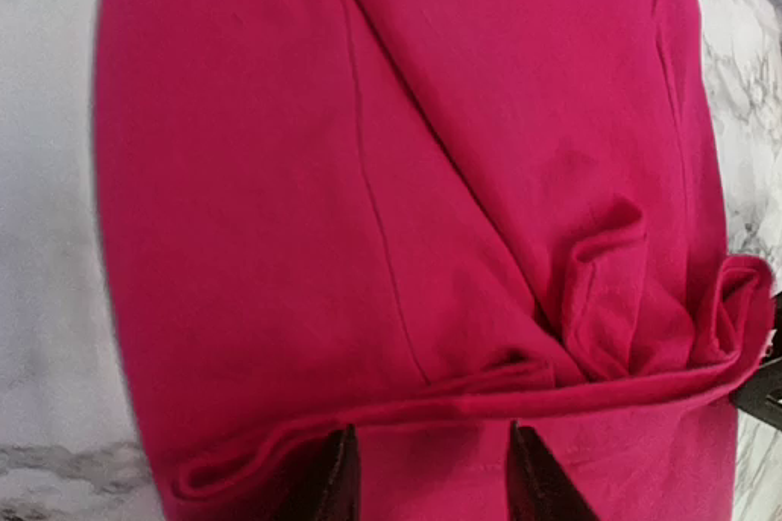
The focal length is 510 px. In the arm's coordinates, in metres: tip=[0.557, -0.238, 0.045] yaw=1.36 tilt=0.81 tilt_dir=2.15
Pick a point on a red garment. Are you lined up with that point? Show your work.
Red garment: pixel (410, 198)
Spot straight below the gripper: (372, 419)
Error right in the image ≈ 0.013 m
Error up in the image ≈ 0.054 m
Image right, in the arm's axes = (cos(yaw), sin(yaw)) = (cos(1.36), sin(1.36)) = (0.209, 0.978)
Image up, in the arm's axes = (-sin(yaw), cos(yaw)) = (-0.978, 0.209)
Move = error right * image right + error up * image up = 0.013 * (0.209, 0.978) + 0.054 * (-0.978, 0.209) = (-0.050, 0.024) m
Goal = tip + move = (0.557, -0.238) + (-0.050, 0.024) = (0.507, -0.214) m
Length of the move = sqrt((-0.050)^2 + 0.024^2) = 0.055 m
Lined up (within 0.02 m)? 0.055 >= 0.02, so no
